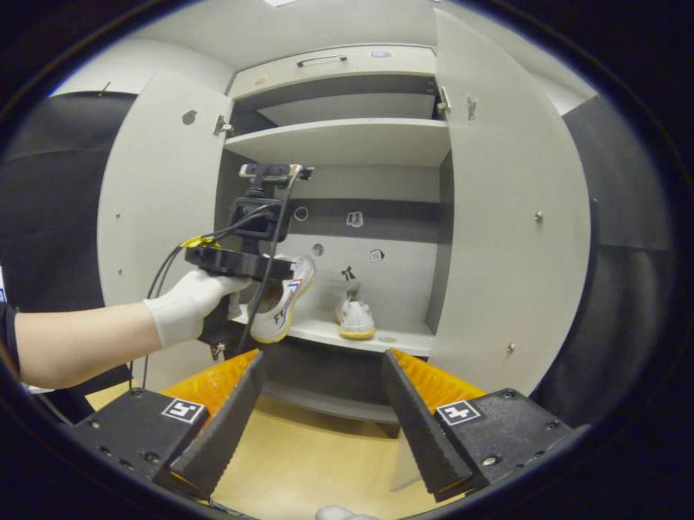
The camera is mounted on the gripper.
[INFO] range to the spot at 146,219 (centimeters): 27
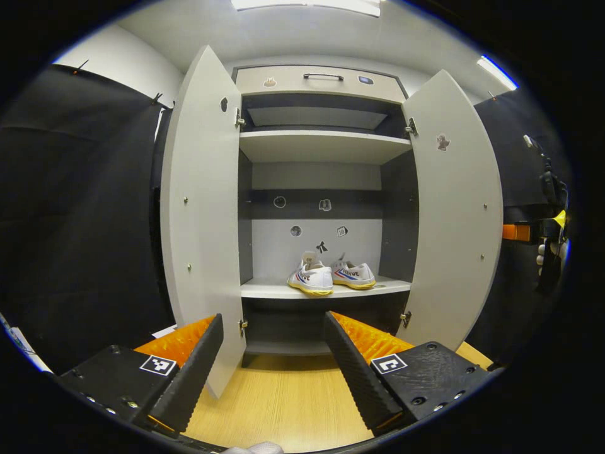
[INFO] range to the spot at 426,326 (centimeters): 37
